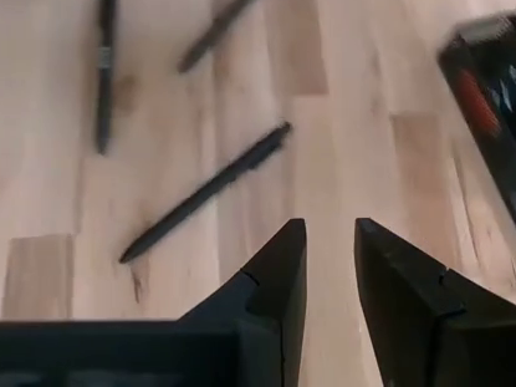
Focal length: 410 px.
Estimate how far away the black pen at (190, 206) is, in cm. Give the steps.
True size ≈ 14.4 cm
Edge pixels: (121, 261), (291, 127)
Apparent size = √((291 − 121)² + (261 − 127)²) = 216 px
Distance = focal length × true size / apparent size = 410 × 14.4 / 216 = 27.3 cm
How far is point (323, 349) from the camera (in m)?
0.250
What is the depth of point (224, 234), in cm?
26.7
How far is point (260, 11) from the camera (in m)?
0.324
